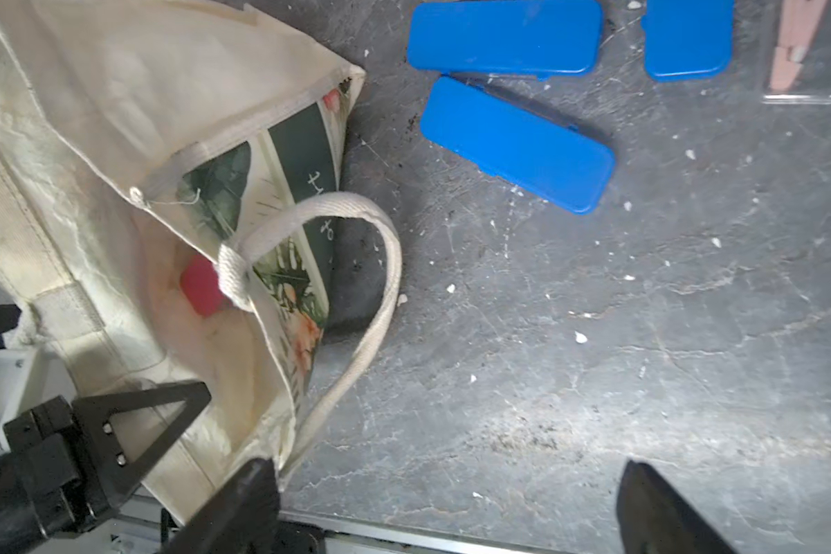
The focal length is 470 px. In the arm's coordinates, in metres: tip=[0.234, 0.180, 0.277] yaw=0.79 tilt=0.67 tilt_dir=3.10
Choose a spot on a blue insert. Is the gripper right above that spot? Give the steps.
Blue insert: pixel (485, 35)
Spot straight below the gripper: (640, 299)
Error right in the image ≈ -0.111 m
Error up in the image ≈ 0.187 m
Image right, in the arm's axes = (cos(yaw), sin(yaw)) = (cos(0.79), sin(0.79)) = (0.704, 0.710)
Image up, in the arm's axes = (-sin(yaw), cos(yaw)) = (-0.710, 0.704)
Move = error right × image right + error up × image up = -0.111 × (0.704, 0.710) + 0.187 × (-0.710, 0.704) = (-0.211, 0.053) m
Goal = tip + move = (0.234, 0.180) + (-0.211, 0.053) = (0.023, 0.233) m
Length of the move = √((-0.211)² + 0.053²) = 0.218 m
Lined up (within 0.02 m)? 0.218 ≥ 0.02, so no
